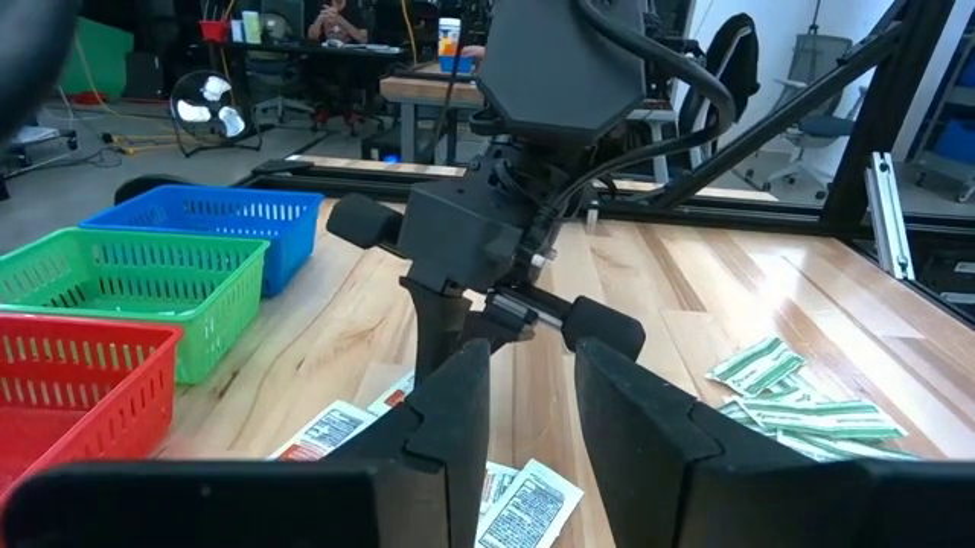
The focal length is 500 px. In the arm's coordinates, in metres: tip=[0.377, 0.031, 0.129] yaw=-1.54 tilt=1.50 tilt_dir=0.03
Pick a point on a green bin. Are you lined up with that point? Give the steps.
Green bin: pixel (113, 274)
Where the gripper would land if lowered vertically: below the image
Gap right in the image: about -0.298 m
Gap up in the image: about 0.246 m
Image right, in the arm's axes = (cos(yaw), sin(yaw)) = (cos(-1.54), sin(-1.54)) = (0.031, -1.000)
Image up, in the arm's axes = (-sin(yaw), cos(yaw)) = (1.000, 0.031)
Move = gap right * image right + gap up * image up = -0.298 * (0.031, -1.000) + 0.246 * (1.000, 0.031) = (0.237, 0.306) m
New position = tip + move = (0.377, 0.031) + (0.237, 0.306) = (0.614, 0.337) m
Distance to move = sqrt(0.237^2 + 0.306^2) = 0.387 m
Lined up (within 0.02 m)? 0.387 >= 0.02, so no
